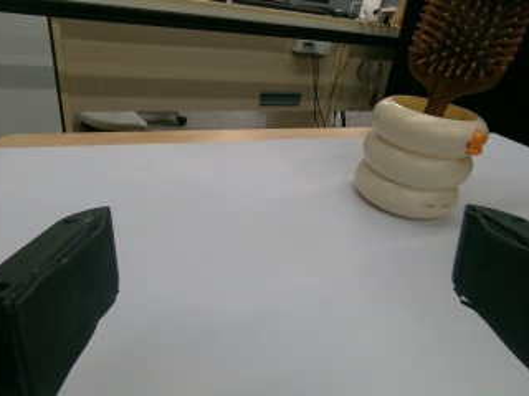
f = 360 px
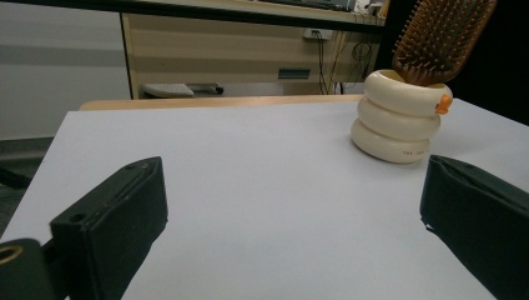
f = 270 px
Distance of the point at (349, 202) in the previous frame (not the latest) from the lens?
~36.8 cm

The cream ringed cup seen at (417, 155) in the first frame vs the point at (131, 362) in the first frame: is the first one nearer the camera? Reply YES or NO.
NO

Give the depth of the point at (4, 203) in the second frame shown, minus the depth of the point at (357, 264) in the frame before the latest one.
75.6 cm

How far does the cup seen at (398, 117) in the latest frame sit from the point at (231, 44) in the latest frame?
~125.3 cm

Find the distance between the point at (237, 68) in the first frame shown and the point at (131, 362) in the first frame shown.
~144.9 cm

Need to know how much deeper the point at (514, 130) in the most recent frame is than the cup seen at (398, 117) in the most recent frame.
~18.6 cm

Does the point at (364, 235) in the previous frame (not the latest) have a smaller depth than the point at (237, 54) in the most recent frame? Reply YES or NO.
YES

